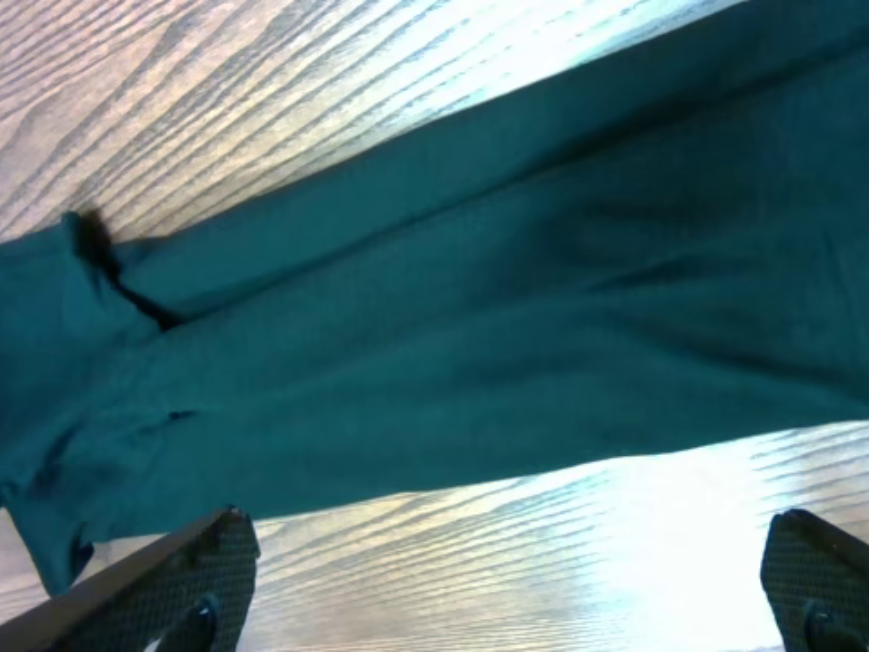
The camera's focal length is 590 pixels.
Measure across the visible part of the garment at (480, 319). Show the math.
Physical span ≈ 19.3 cm
Edges: (440, 120), (513, 475)
Span in pixels = √((513 − 440)² + (475 − 120)²) = 362 px
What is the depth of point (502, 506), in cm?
35.8
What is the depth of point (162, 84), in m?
0.279
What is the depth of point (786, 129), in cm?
23.6
